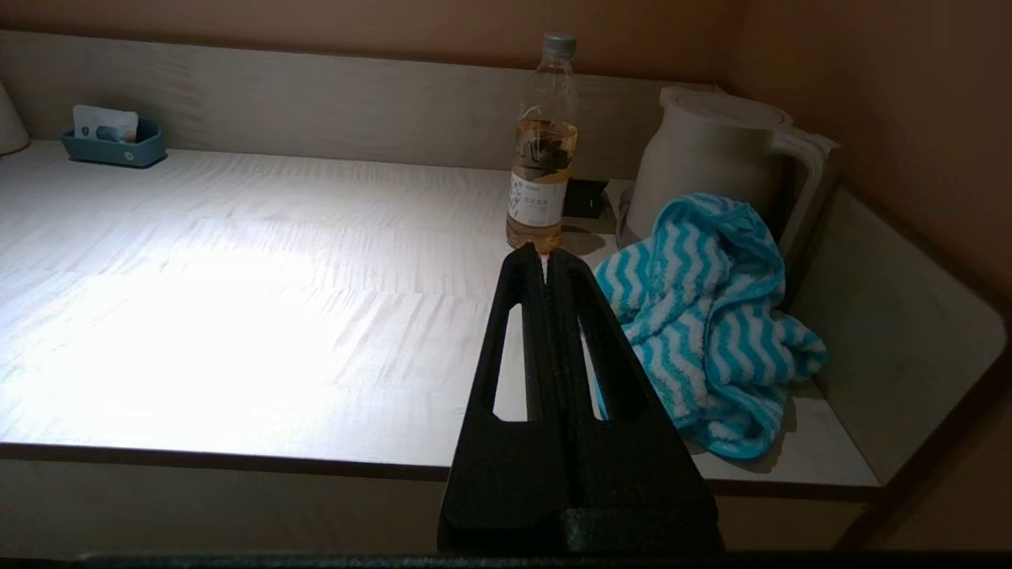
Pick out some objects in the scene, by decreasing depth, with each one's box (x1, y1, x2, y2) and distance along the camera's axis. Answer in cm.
- blue tray: [61, 118, 167, 168], 71.7 cm
- white packet: [73, 105, 138, 144], 71.1 cm
- plastic bottle: [506, 33, 577, 254], 53.3 cm
- beige electric kettle: [621, 87, 836, 258], 46.9 cm
- blue striped towel: [596, 194, 828, 460], 41.3 cm

